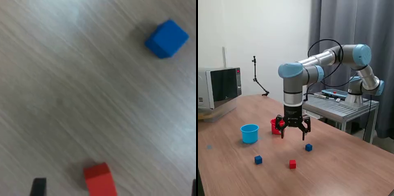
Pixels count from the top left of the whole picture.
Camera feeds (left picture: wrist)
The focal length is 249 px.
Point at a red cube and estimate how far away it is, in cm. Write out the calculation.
Pixel: (99, 181)
Endpoints: (86, 186), (112, 178)
Size in pixels = √((112 - 86)² + (186 - 178)²) = 27 px
Physical size ≈ 2.6 cm
Distance = focal length · physical size / size in pixels = 249 · 2.6 / 27 = 24.0 cm
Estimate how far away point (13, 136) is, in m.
0.261
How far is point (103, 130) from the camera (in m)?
0.262
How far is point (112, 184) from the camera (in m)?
0.239
